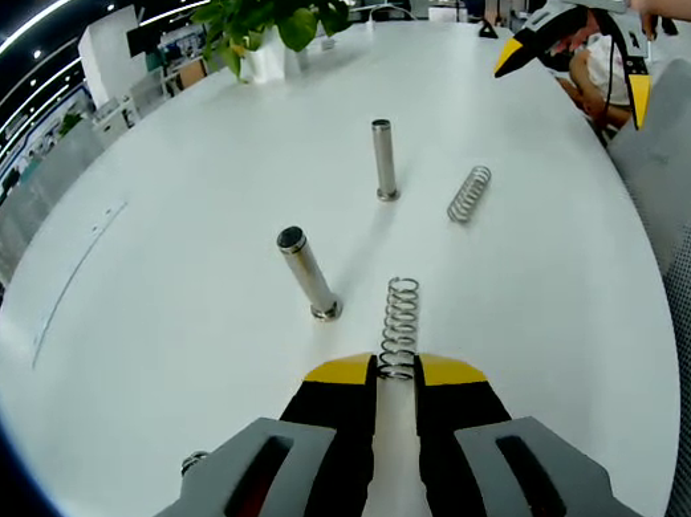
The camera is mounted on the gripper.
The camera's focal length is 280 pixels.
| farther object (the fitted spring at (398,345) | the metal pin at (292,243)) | the fitted spring |
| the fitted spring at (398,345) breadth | 1.7 centimetres |
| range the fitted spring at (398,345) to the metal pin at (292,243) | 6.9 centimetres |
